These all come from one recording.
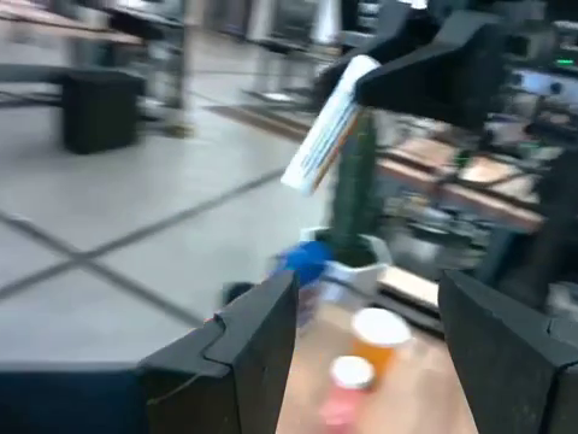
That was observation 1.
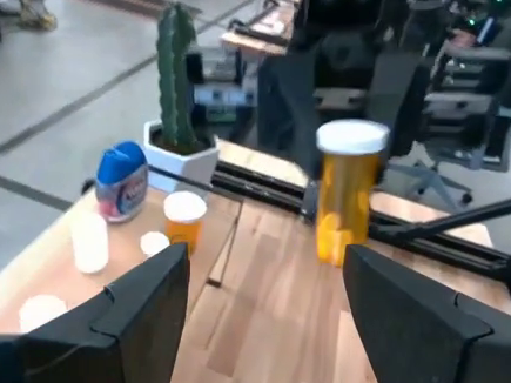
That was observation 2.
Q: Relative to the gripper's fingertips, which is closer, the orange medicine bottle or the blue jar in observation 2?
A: orange medicine bottle
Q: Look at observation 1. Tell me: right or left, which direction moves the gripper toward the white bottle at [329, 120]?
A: left
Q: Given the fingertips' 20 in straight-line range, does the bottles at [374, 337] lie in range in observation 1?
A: Yes.
